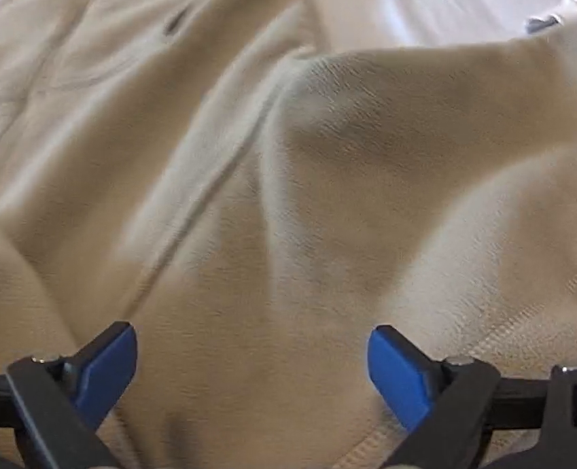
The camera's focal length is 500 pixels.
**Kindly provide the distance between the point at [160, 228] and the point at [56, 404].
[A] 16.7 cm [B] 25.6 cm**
[A] 16.7 cm

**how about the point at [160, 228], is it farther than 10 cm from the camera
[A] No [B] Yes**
[B] Yes

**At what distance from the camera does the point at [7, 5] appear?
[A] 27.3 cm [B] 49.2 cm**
[B] 49.2 cm

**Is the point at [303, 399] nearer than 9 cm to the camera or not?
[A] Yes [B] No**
[B] No

